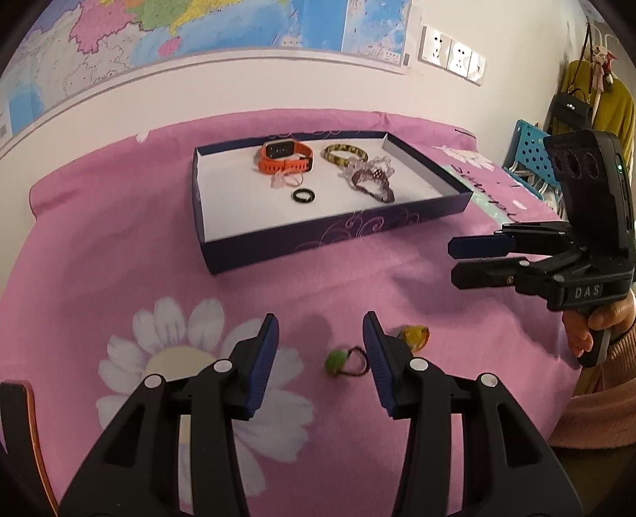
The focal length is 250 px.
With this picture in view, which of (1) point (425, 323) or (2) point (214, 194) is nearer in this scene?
(1) point (425, 323)

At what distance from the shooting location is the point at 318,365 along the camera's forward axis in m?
0.134

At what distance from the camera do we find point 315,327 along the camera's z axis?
0.151m

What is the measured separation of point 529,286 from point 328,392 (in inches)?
5.25

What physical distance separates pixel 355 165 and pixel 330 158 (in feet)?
0.144

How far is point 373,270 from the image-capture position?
0.623ft

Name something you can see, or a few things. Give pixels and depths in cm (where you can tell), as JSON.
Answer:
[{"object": "shallow dark-blue box", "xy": [318, 239], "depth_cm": 19.1}, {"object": "orange watch", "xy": [284, 157]}, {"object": "yellowish trinket", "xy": [415, 336], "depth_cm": 14.2}, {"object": "tortoiseshell bangle", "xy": [344, 153]}, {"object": "clear-and-maroon beaded bracelet", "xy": [370, 179]}, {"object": "pink floral cloth", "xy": [119, 247], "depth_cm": 17.3}]

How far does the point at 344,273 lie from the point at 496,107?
0.788 meters

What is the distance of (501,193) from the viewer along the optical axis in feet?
1.133

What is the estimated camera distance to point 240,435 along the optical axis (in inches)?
3.87

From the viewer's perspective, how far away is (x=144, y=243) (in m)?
0.180

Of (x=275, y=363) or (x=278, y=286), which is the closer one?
(x=275, y=363)

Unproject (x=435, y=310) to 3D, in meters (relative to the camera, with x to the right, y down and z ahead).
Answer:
(0.088, 0.040, 0.168)

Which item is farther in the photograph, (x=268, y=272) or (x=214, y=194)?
(x=214, y=194)

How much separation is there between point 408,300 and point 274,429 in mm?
128

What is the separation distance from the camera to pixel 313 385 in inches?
4.90

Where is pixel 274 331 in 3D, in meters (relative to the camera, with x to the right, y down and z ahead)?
(-0.022, 0.036, 0.115)

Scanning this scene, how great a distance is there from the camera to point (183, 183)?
0.252 metres
